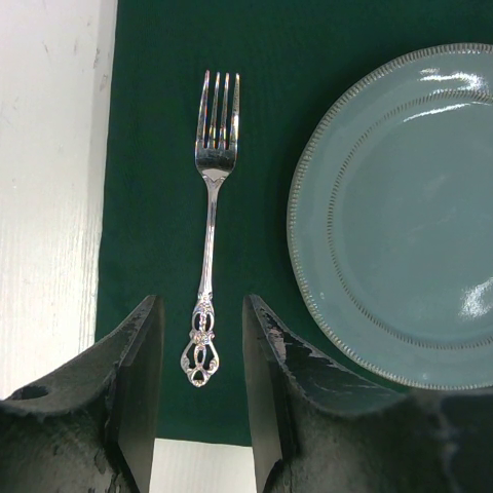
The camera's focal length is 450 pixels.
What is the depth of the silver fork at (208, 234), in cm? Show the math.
Real span ≈ 17.1 cm
Endpoints: (196, 386), (217, 132)
Apparent span = √((217 − 196)² + (386 − 132)²) = 255 px
Distance from the camera = focal length × real span / apparent span = 450 × 17.1 / 255 = 30.2 cm
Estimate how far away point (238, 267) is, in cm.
29.8
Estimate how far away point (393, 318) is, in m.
0.297
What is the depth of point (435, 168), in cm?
28.8
